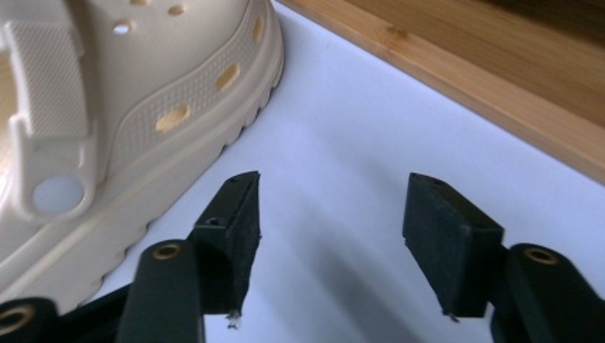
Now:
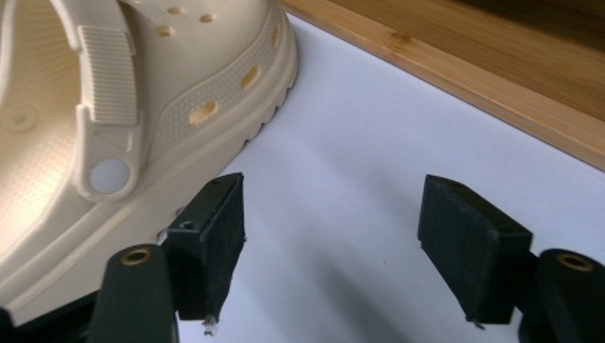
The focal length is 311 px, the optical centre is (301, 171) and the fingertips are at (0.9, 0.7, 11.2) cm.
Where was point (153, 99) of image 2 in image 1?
[109, 106]
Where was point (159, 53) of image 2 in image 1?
[116, 52]
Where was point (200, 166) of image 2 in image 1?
[171, 176]
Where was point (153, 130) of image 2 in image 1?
[112, 141]
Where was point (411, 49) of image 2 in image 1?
[408, 46]
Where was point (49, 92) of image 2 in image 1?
out of view
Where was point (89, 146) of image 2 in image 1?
[28, 164]
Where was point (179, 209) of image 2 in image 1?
[150, 221]
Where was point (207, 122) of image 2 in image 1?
[178, 128]
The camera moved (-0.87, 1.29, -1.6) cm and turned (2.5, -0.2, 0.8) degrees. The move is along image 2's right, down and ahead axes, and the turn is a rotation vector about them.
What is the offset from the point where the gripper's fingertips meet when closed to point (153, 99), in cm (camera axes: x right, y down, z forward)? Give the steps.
Match in image 1: (109, 106)
Lens distortion: small
With the camera's turn undone = (109, 106) rotated by (-2.5, 0.2, -0.8) degrees = (111, 123)
Shift in x = 111 - 153 = -42 px
Pixels from centre = 111 - 301 = -190 px
Depth = (focal length * move right - pixels from centre * move ahead) / shift = (311 * (-0.87) - (-190) * (-1.6)) / (-42) = (-270.57 - 304) / (-42) = -574.57 / (-42) = 13.7 cm
Right of the camera = (x - centre x) * depth / focal length = (153 - 301) * 13.7 / 311 = -6.5 cm
Down from the camera = (y - centre y) * depth / focal length = (99 - 171) * 13.7 / 311 = -3.2 cm
Offset = (right, down, depth) - fingertips = (-6.5, -3.2, 13.7) - (0.9, 0.7, 11.2) = (-7.4, -3.9, 2.5) cm
If I closed now, would that point be between the fingertips? no
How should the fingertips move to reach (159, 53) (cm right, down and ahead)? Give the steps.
Match in image 1: (116, 52)
Lens distortion: small
With the camera's turn undone = (116, 52) rotated by (-2.5, 0.2, -0.8) degrees = (119, 70)
Shift in x = 119 - 159 = -40 px
Pixels from centre = 119 - 301 = -182 px
Depth = (focal length * move right - pixels from centre * move ahead) / shift = (311 * (-0.87) - (-182) * (-1.6)) / (-40) = (-270.57 - 291.2) / (-40) = -561.77 / (-40) = 14.0 cm
Right of the camera = (x - centre x) * depth / focal length = (159 - 301) * 14.0 / 311 = -6.4 cm
Down from the camera = (y - centre y) * depth / focal length = (53 - 171) * 14.0 / 311 = -5.3 cm
Offset = (right, down, depth) - fingertips = (-6.4, -5.3, 14.0) - (0.9, 0.7, 11.2) = (-7.3, -6.0, 2.8) cm
If I closed now, would that point be between the fingertips? no
